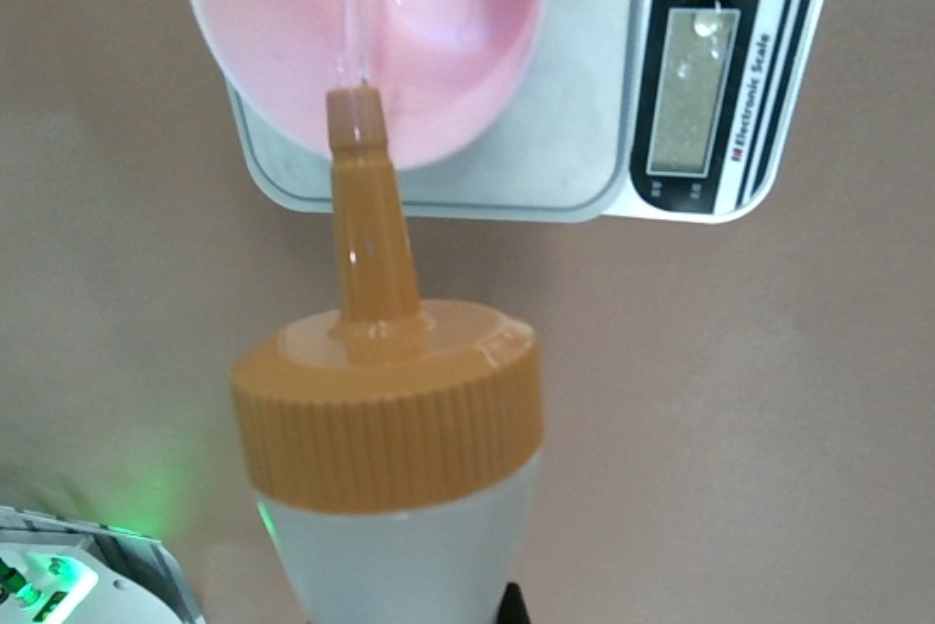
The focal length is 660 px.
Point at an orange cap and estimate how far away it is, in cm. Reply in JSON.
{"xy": [390, 402], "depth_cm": 9.6}
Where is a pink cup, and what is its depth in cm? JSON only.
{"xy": [449, 28], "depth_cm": 21.3}
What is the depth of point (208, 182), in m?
0.310
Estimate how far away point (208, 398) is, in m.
0.403
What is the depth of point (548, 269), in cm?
30.1
